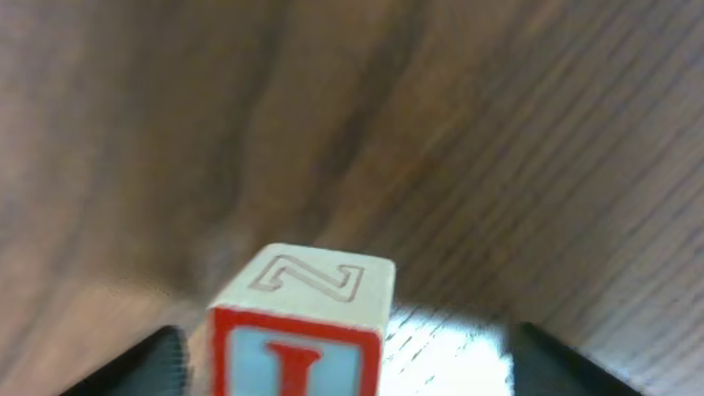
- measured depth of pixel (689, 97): 0.082 meters
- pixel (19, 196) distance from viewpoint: 0.109 meters
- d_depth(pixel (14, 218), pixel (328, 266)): 0.022 meters
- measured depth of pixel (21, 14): 0.098 meters
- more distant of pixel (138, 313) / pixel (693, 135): pixel (138, 313)
